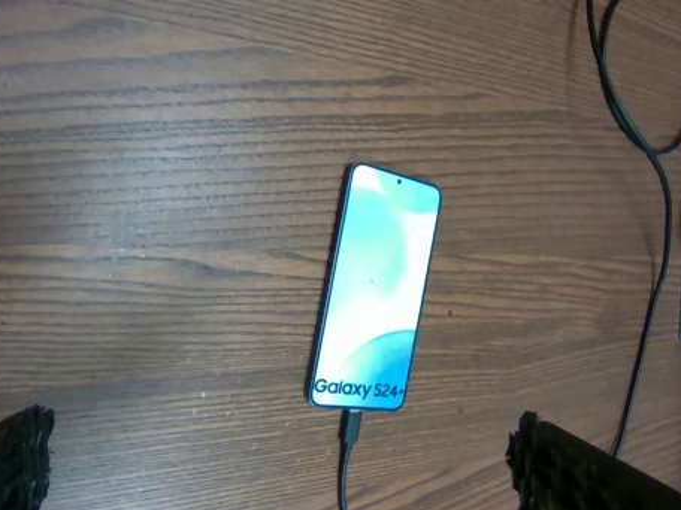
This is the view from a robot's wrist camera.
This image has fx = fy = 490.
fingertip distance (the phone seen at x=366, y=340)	22.8 cm
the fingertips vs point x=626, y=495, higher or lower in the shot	higher
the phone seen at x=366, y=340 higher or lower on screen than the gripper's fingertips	higher
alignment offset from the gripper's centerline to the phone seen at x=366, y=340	right: 5.1 cm, then down: 10.9 cm
